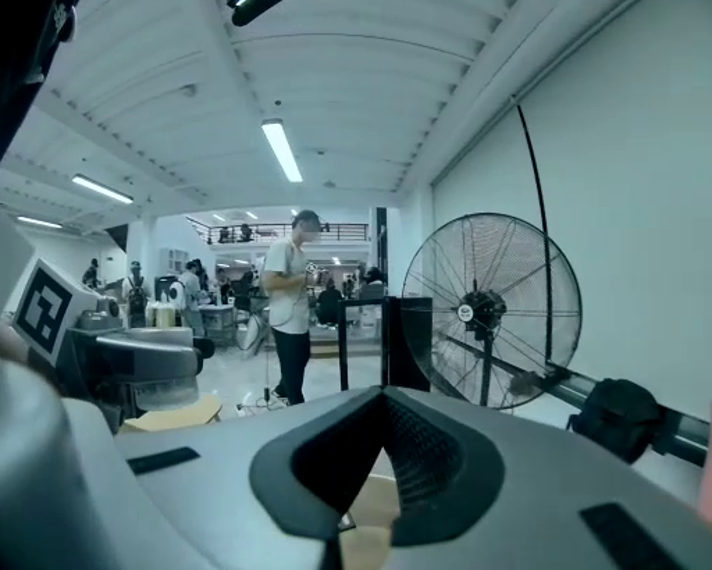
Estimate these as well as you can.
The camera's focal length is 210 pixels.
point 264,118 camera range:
195cm
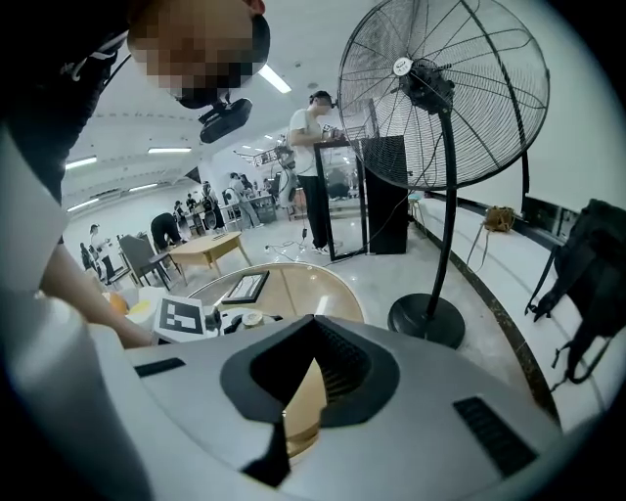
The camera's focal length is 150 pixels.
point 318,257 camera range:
159cm
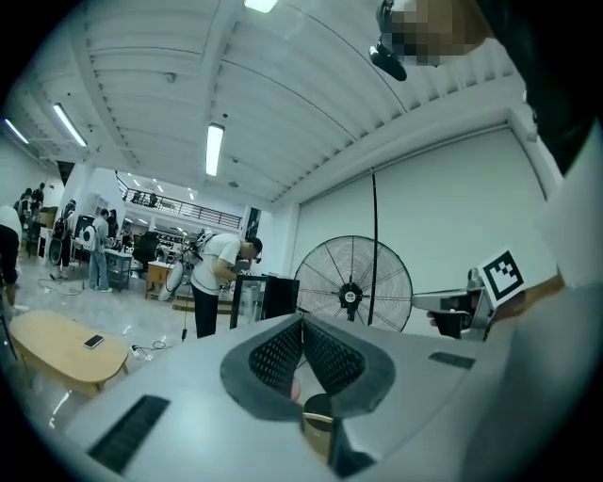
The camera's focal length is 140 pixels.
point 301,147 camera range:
201cm
